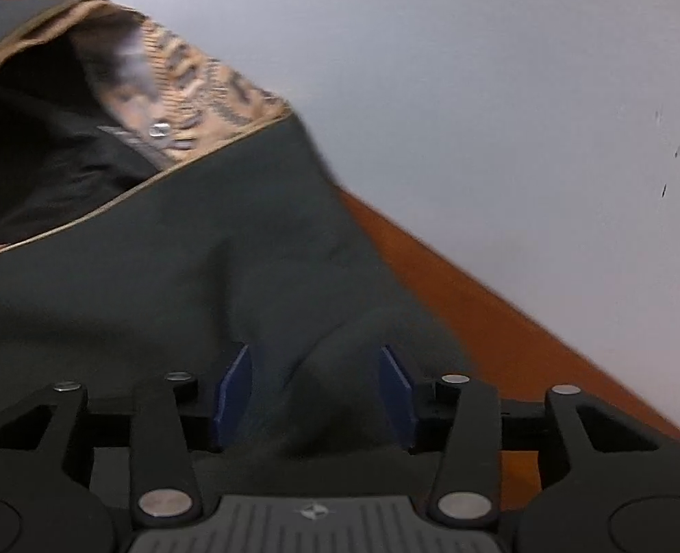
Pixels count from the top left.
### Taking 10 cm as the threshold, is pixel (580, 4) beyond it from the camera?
yes

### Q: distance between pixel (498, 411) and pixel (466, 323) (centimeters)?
22.6 cm

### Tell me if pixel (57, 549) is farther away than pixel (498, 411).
no

